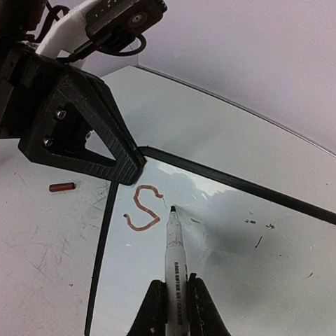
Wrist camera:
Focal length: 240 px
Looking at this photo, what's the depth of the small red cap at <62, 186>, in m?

Around 0.359 metres.

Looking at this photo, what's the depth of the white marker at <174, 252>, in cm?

It's about 10.2 centimetres away.

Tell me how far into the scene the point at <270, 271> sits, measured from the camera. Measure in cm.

Roughly 12.3 centimetres from the viewpoint.

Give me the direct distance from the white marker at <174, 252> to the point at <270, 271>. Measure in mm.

Estimated: 64 millimetres.

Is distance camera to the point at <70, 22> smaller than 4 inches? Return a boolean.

False

